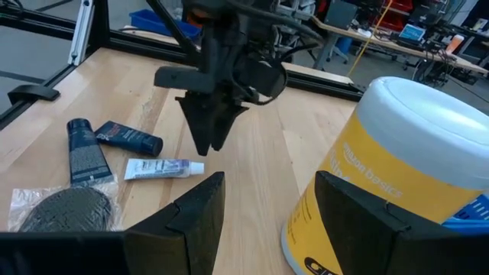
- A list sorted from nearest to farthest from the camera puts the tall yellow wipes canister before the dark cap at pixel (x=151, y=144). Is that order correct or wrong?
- Correct.
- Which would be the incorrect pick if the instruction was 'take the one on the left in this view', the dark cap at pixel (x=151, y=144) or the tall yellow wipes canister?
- The tall yellow wipes canister.
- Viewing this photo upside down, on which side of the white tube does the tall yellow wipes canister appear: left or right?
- Left.
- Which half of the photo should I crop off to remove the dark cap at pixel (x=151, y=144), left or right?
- Left.
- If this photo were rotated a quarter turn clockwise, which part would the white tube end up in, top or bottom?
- Top.
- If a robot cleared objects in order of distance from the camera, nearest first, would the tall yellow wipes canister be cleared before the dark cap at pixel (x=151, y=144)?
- Yes.
